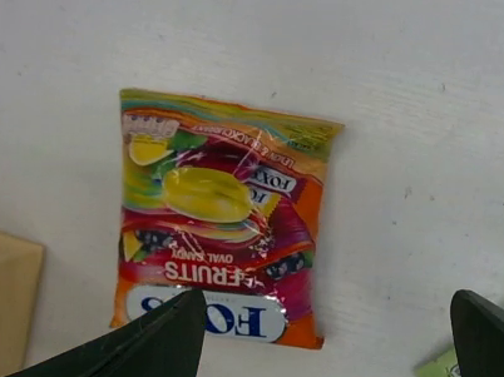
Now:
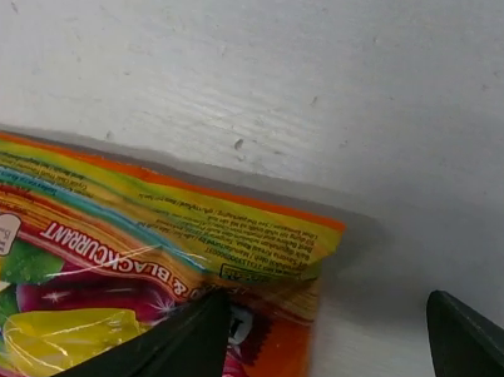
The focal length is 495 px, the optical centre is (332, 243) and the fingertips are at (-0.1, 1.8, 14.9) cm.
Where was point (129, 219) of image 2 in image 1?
[238, 121]
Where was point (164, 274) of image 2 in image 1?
[257, 145]
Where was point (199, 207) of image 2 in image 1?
[272, 118]
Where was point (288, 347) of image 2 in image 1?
[313, 195]
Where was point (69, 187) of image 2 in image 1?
[201, 112]
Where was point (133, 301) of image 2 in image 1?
[234, 166]
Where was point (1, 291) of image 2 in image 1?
[167, 155]
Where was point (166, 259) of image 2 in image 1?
[261, 134]
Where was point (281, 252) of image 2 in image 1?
[312, 134]
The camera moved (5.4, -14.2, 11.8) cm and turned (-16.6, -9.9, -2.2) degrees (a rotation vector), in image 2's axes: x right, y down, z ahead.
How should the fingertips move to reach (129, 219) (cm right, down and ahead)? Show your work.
Match in image 1: (238, 121)
Lens distortion: small
Corrected for the turn = (238, 121) rotated by (16.6, 9.9, 2.2) degrees = (327, -47)
Parallax in y = -47 - 219 = -266 px
Pixels from centre = -47 - 243 = -290 px
Depth = (focal length * move down - pixels from centre * move ahead) / parallax = (495 * (-14.2) - (-290) * 11.8) / (-266) = (-7029 - (-3422)) / (-266) = -3607 / (-266) = 13.6 cm
Right of the camera = (x - centre x) * depth / focal length = (129 - 332) * 13.6 / 495 = -5.6 cm
Down from the camera = (y - centre y) * depth / focal length = (219 - 243) * 13.6 / 495 = -0.7 cm
From the fingertips = (right, down, depth) - fingertips = (-5.6, -0.7, 13.6) - (-0.1, 1.8, 14.9) = (-5.5, -2.5, -1.3) cm
If I closed now, would that point be between the fingertips? no
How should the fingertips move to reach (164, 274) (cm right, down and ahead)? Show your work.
Match in image 1: (257, 145)
Lens distortion: small
Corrected for the turn = (257, 145) rotated by (16.6, 9.9, 2.2) degrees = (347, -18)
Parallax in y = -18 - 274 = -292 px
Pixels from centre = -18 - 243 = -261 px
Depth = (focal length * move down - pixels from centre * move ahead) / parallax = (495 * (-14.2) - (-261) * 11.8) / (-292) = (-7029 - (-3079.8)) / (-292) = -3949.2 / (-292) = 13.5 cm
Right of the camera = (x - centre x) * depth / focal length = (164 - 332) * 13.5 / 495 = -4.6 cm
Down from the camera = (y - centre y) * depth / focal length = (274 - 243) * 13.5 / 495 = 0.8 cm
From the fingertips = (right, down, depth) - fingertips = (-4.6, 0.8, 13.5) - (-0.1, 1.8, 14.9) = (-4.5, -1.0, -1.4) cm
If I closed now, would that point be between the fingertips? maybe
